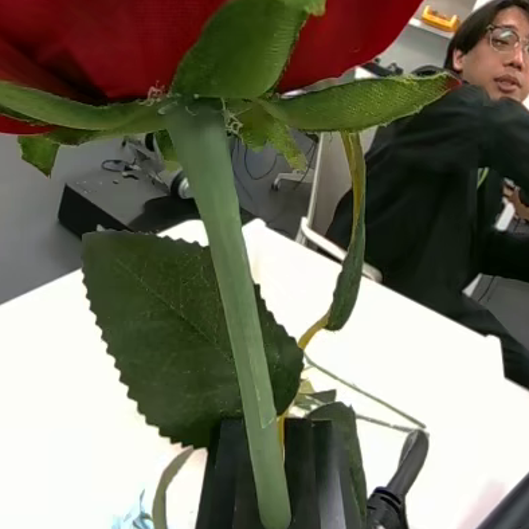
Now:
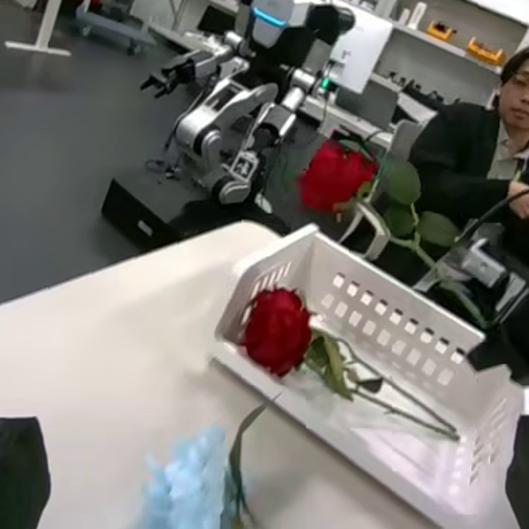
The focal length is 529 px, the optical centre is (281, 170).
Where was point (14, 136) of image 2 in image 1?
out of view
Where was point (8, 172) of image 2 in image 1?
out of view
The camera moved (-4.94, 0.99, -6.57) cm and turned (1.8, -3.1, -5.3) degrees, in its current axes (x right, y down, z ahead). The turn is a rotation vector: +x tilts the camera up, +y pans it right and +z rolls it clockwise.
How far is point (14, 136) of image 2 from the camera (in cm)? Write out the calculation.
Match in image 1: out of view, so can't triangulate
Depth ≈ 273.5 cm
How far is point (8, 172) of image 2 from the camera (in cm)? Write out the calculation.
Match in image 1: out of view, so can't triangulate
Depth ≈ 238.6 cm
